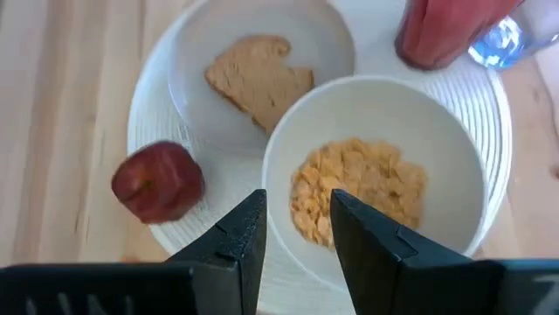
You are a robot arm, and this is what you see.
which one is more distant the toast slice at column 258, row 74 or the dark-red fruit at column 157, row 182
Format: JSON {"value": "toast slice"}
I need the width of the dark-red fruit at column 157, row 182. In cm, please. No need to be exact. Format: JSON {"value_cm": 6}
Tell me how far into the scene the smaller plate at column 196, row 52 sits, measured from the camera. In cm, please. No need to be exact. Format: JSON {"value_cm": 30}
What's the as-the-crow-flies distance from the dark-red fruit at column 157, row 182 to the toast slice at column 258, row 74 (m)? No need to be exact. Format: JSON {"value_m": 0.14}
